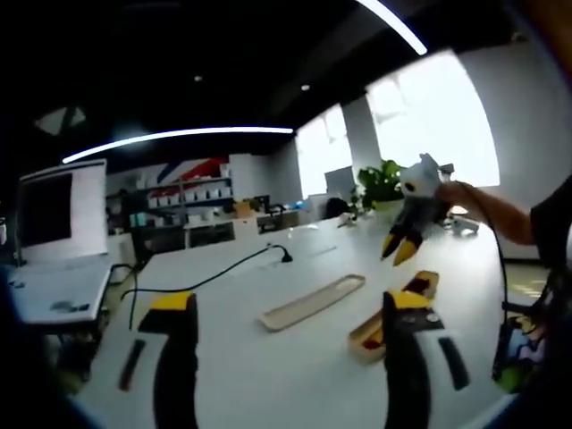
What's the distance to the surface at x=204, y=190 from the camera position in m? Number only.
4.63
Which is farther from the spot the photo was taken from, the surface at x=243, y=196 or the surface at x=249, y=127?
surface at x=243, y=196
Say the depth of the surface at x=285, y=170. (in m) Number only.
5.05
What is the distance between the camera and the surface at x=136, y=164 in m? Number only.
3.73
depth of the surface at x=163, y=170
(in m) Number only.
4.19
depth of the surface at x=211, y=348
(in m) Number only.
0.21
